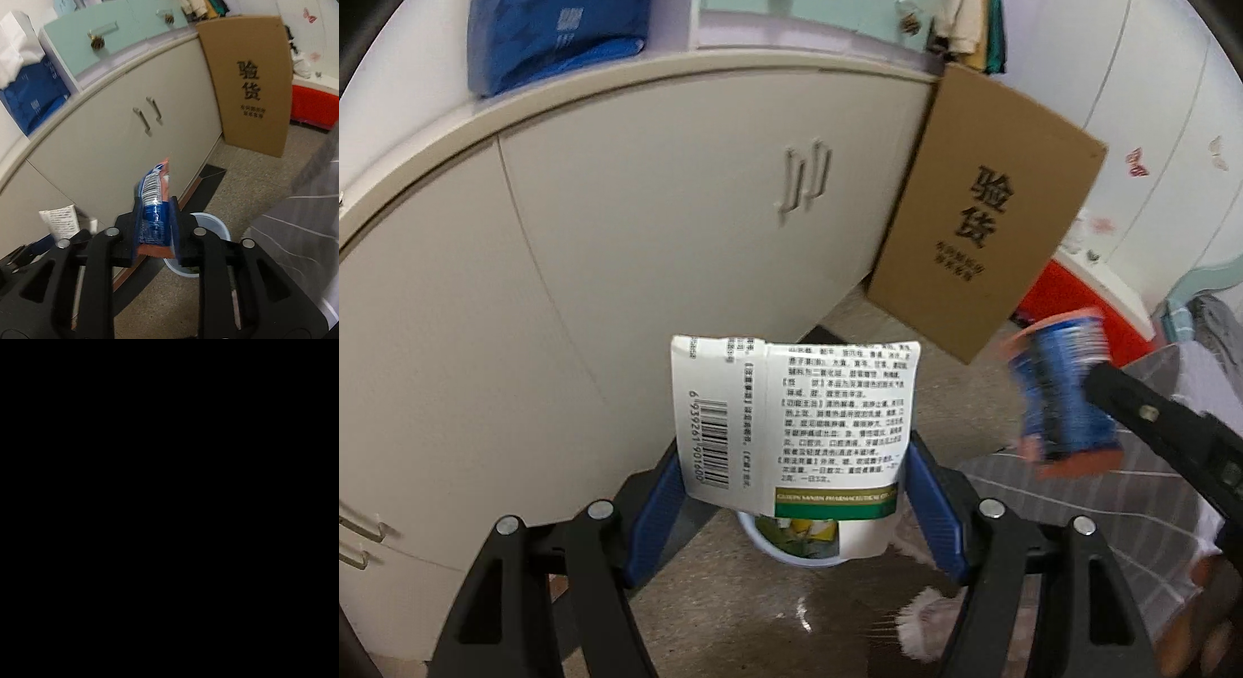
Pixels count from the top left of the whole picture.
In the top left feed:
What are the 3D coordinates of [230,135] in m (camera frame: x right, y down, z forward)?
(0.422, -0.228, 1.043)

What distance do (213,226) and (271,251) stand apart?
1.332 feet

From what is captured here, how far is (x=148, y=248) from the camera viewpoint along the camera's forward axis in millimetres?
112

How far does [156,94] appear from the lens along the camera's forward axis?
1.792 ft

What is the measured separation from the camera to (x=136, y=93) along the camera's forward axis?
483mm

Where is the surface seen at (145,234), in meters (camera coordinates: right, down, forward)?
(-0.017, 0.048, 0.111)

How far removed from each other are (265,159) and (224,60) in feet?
2.155

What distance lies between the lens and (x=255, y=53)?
514 mm

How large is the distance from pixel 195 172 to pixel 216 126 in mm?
343

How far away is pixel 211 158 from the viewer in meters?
1.085

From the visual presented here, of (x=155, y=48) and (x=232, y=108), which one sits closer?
(x=155, y=48)

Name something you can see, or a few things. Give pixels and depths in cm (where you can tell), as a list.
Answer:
- bin (209, 224)
- bed (311, 235)
- cardboard box (251, 86): 67.2 cm

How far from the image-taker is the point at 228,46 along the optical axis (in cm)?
56.0

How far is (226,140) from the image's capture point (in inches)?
43.08

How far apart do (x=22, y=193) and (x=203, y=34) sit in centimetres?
96.5

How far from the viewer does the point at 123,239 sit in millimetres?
77

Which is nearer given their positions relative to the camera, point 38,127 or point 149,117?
point 38,127

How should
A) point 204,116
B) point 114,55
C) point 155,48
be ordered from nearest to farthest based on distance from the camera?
point 114,55, point 155,48, point 204,116
